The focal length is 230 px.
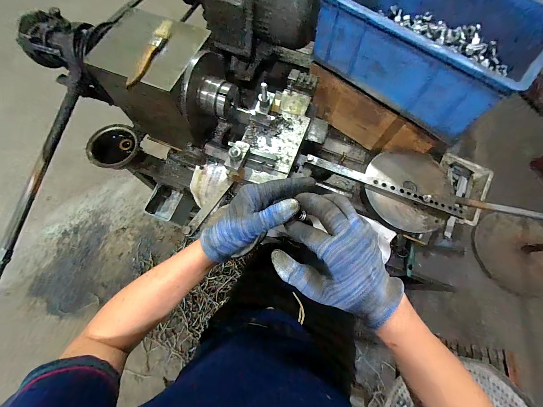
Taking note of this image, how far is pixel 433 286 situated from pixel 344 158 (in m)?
0.375

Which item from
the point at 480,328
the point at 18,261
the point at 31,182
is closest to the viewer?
the point at 31,182

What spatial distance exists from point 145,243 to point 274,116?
1207 millimetres

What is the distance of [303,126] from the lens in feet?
1.574

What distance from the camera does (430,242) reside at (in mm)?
605

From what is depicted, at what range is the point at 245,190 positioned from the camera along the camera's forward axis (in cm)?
27.1

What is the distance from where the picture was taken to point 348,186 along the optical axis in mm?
539

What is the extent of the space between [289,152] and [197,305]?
1042mm

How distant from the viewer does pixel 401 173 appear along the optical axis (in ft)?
1.739

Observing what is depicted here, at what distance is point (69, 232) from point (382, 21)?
1.724 m

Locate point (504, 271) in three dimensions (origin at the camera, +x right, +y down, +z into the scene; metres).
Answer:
(1.281, 0.377, 1.285)

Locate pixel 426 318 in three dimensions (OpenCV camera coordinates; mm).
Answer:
(803, 596, 1209)

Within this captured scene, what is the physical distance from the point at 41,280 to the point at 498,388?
191.5 centimetres

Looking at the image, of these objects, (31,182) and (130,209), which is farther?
(130,209)

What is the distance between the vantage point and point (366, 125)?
0.624 m

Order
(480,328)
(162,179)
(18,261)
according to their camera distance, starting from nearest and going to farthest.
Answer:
(162,179) → (480,328) → (18,261)

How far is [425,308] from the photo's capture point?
1219 millimetres

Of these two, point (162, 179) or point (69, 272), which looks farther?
point (69, 272)

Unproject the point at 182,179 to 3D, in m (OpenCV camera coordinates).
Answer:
(-0.259, -0.069, 0.678)

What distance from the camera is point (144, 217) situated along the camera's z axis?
140.8cm

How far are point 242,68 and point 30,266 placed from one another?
1567mm

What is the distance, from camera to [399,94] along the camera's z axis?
1.635 feet
